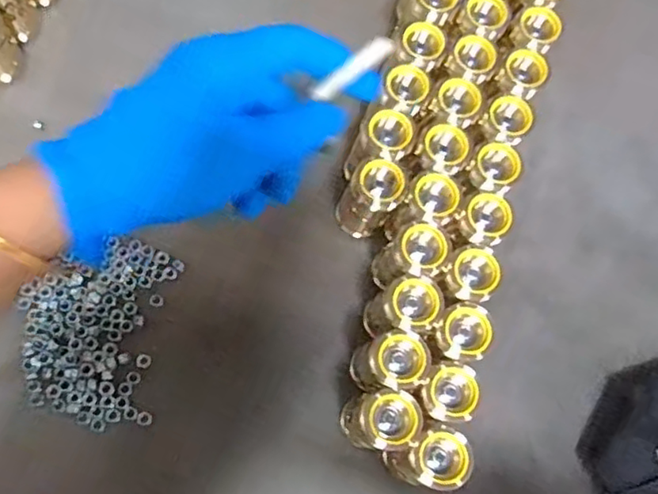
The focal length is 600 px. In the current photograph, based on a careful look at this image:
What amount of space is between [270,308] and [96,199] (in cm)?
16.8

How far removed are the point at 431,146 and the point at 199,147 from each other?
167 mm

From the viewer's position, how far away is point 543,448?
373mm

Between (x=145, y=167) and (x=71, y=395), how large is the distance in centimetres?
16.9

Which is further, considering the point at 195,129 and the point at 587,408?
the point at 587,408

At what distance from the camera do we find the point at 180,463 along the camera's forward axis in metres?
0.348

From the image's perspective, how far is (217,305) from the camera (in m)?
0.369

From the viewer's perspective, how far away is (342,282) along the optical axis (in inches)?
15.38

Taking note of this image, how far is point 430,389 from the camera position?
1.060 ft

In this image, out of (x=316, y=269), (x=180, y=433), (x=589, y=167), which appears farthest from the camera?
(x=589, y=167)

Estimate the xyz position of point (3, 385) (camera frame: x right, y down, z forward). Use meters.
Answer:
(-0.186, 0.079, 0.324)

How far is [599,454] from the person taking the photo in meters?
0.379

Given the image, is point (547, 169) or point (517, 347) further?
point (547, 169)

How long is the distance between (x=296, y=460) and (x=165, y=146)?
222 mm

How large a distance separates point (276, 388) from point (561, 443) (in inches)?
7.04

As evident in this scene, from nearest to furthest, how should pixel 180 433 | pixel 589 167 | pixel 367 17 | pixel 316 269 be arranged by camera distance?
pixel 180 433 → pixel 316 269 → pixel 589 167 → pixel 367 17

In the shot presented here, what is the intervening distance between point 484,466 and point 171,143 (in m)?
0.267

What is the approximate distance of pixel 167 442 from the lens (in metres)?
0.347

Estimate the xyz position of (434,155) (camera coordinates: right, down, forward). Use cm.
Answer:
(6.2, -5.4, 36.6)

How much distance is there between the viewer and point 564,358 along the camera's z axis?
394mm

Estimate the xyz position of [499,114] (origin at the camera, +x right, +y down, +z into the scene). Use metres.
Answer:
(0.101, -0.079, 0.373)

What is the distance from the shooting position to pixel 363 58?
0.897ft

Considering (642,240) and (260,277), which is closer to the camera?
(260,277)
